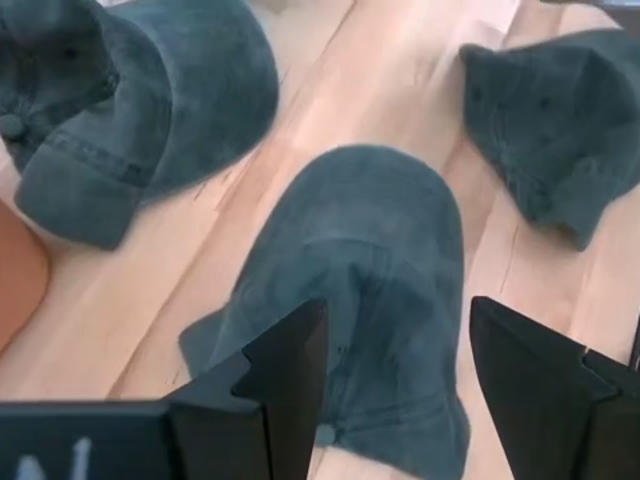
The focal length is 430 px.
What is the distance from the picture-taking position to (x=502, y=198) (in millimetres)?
349

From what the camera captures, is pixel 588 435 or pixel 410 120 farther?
pixel 410 120

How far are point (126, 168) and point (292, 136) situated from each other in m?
0.123

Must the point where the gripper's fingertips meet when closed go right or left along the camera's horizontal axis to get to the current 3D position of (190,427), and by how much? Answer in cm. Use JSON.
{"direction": "left", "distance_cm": 3.3}

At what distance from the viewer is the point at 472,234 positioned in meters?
0.337

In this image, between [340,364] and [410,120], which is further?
[410,120]

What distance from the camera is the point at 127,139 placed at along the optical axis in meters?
0.278

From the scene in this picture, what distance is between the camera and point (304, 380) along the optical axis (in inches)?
3.12

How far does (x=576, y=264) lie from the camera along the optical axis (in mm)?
340

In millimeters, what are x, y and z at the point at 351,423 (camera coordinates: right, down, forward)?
(21, 121, 282)

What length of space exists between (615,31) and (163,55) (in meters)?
0.388

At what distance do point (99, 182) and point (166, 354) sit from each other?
114 mm

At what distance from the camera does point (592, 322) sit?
327mm

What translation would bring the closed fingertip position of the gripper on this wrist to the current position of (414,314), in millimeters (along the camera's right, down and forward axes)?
(36, 25, 149)

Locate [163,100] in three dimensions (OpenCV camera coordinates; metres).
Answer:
(-0.102, -0.091, 0.294)

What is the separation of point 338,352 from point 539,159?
0.240 m

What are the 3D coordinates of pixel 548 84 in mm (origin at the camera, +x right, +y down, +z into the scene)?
(190, -129, 341)

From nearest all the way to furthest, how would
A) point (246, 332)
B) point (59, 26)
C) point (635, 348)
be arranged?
point (246, 332) < point (59, 26) < point (635, 348)

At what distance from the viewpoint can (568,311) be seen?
32.7 centimetres

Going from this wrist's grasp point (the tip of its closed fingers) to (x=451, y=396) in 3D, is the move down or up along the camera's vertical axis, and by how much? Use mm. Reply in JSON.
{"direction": "down", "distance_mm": 77}

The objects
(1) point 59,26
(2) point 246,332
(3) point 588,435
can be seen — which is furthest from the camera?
(1) point 59,26

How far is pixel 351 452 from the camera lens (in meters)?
0.281

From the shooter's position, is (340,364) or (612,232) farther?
(612,232)

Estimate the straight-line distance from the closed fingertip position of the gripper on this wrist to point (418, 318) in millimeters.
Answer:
155

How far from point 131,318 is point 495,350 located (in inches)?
10.29

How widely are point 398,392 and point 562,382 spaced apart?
0.214m

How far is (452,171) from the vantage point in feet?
1.151
